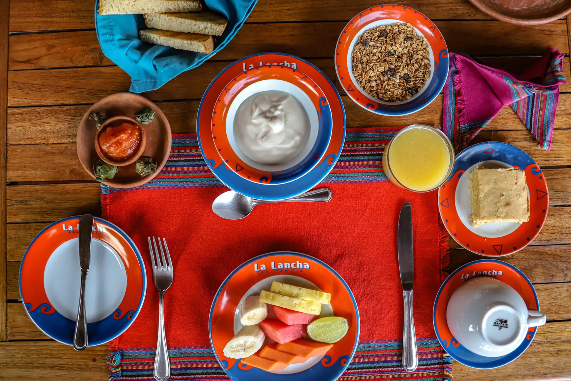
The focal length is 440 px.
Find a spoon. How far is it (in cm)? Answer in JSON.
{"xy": [246, 204], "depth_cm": 60.5}
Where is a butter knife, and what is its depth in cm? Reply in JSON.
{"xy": [408, 287], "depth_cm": 60.5}
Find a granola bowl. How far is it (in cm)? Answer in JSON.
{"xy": [391, 60], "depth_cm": 59.0}
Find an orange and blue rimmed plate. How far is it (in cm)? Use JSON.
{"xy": [232, 174], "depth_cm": 57.0}
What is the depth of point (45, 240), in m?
0.591
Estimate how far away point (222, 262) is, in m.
0.616
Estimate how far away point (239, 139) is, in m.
0.558
